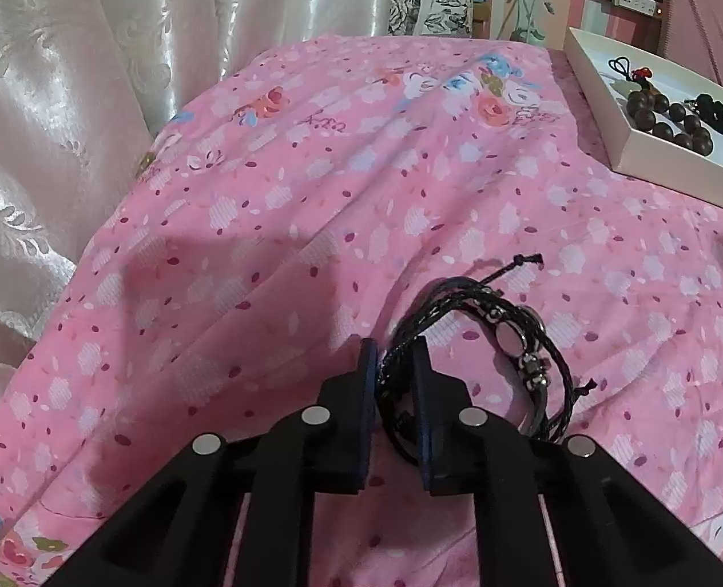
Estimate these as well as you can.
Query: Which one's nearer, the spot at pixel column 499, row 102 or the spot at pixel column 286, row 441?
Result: the spot at pixel column 286, row 441
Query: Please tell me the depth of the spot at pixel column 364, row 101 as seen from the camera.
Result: 0.211 m
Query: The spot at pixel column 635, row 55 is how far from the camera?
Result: 0.239 m
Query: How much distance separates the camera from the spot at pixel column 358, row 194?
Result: 0.151 m
